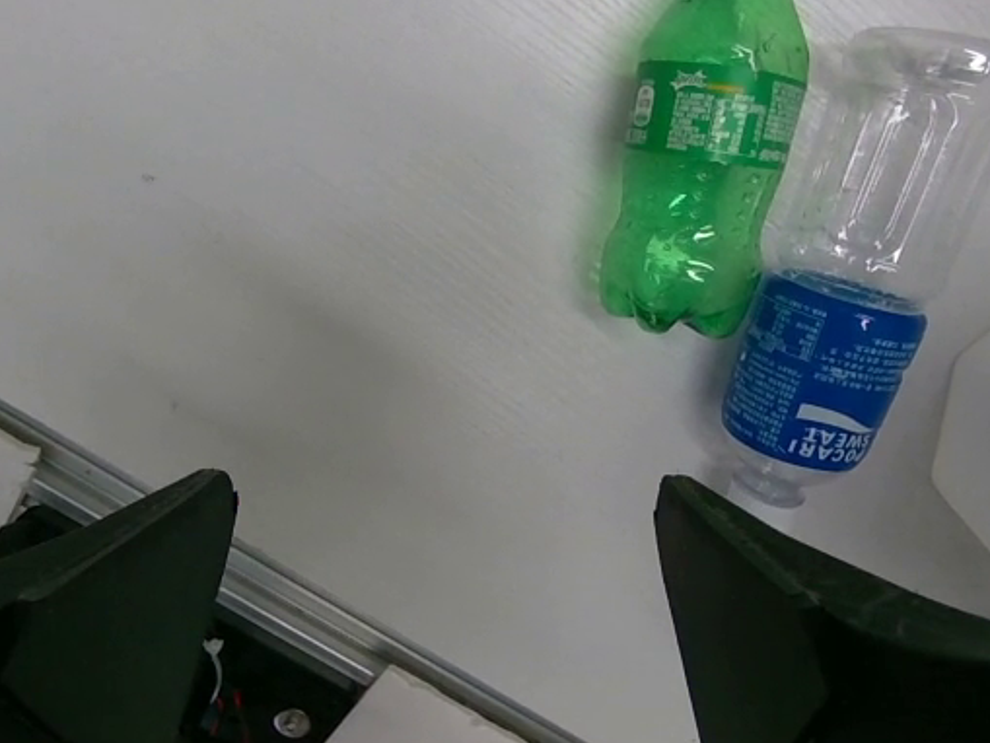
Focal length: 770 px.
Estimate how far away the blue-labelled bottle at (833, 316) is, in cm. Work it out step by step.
Actual span ≈ 18.8 cm
Edge pixels: (755, 499), (953, 36)
Apparent span = √((953 − 755)² + (499 − 36)²) = 504 px
Distance from the camera = focal length × actual span / apparent span = 770 × 18.8 / 504 = 28.7 cm
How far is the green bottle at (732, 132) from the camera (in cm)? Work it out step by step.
Actual span ≈ 5.8 cm
Edge pixels: (630, 113), (788, 143)
Apparent span = √((788 − 630)² + (143 − 113)²) = 161 px
Distance from the camera = focal length × actual span / apparent span = 770 × 5.8 / 161 = 27.7 cm
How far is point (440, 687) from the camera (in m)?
0.42
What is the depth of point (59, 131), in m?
0.33
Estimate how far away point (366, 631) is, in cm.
40.8
